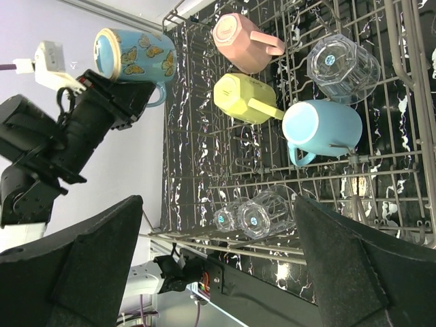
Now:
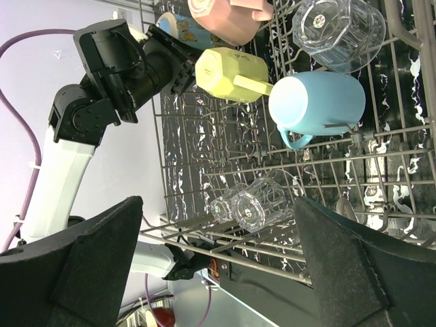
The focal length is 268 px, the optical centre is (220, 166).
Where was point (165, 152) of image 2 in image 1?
[164, 166]
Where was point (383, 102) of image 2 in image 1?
[376, 132]
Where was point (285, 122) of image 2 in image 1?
[296, 140]
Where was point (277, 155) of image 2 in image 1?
[278, 173]
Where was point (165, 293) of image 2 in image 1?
[148, 310]
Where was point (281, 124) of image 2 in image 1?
[291, 141]
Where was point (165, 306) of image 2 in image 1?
[146, 324]
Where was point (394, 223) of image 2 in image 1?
hidden
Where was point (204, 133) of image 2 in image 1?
[206, 150]
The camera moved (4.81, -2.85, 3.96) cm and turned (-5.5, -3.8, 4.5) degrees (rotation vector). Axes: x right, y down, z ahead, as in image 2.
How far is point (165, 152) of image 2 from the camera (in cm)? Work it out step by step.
In image 1: (164, 166)
Lens distortion: small
Corrected for the turn = (164, 166) rotated by (5.5, 3.8, -4.5) degrees = (181, 144)
Parallax in x = 181 − 165 = 16 px
Pixels from centre = 181 − 220 = -39 px
Depth = (focal length × move right − pixels from centre × move ahead) / parallax = (268 × 4.81 − (-39) × 3.96) / 16 = (1289.08 − (-154.44)) / 16 = 1443.52 / 16 = 90.2 cm
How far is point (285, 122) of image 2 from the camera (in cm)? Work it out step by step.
In image 1: (296, 140)
Lens distortion: small
Corrected for the turn = (296, 140) rotated by (5.5, 3.8, -4.5) degrees = (314, 106)
Parallax in x = 314 − 285 = 29 px
Pixels from centre = 314 − 220 = 94 px
Depth = (focal length × move right − pixels from centre × move ahead) / parallax = (268 × 4.81 − 94 × 3.96) / 29 = (1289.08 − 372.24) / 29 = 916.84 / 29 = 31.6 cm
